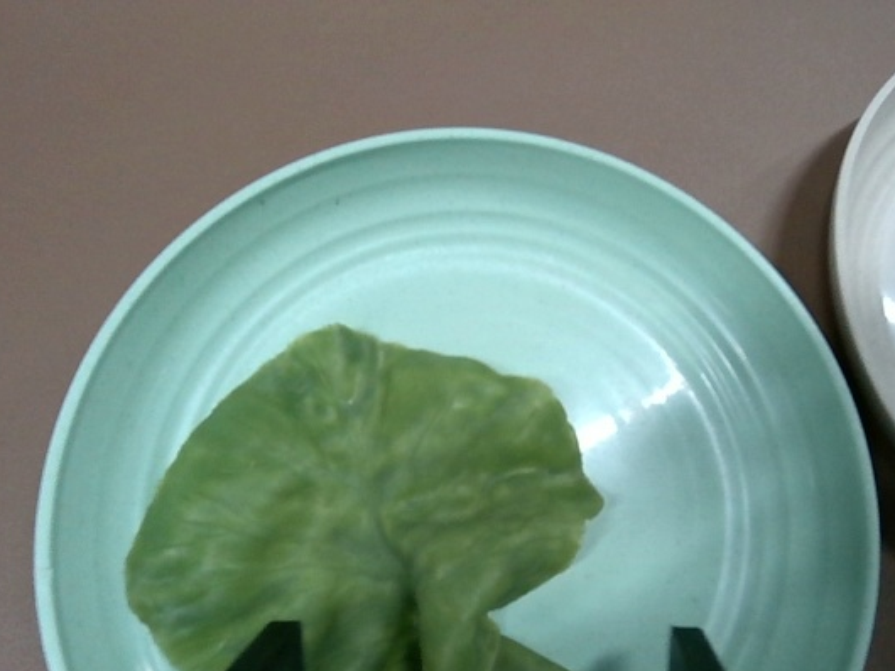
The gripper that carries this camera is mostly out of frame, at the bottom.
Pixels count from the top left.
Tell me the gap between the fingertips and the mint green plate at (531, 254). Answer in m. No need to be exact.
Approximately 0.12m
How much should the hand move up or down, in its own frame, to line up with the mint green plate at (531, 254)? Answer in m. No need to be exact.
0.11m up
